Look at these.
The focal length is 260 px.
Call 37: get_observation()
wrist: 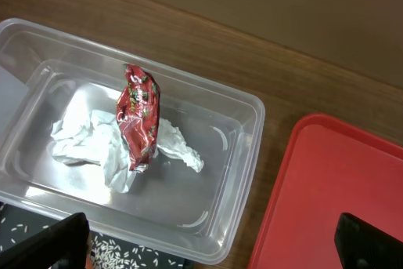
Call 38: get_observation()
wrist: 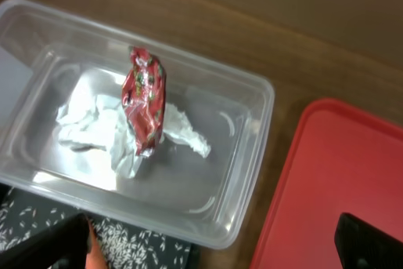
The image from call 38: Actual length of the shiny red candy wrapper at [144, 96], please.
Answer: Approximately 0.124 m
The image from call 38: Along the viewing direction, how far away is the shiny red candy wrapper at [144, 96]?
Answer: Approximately 0.307 m
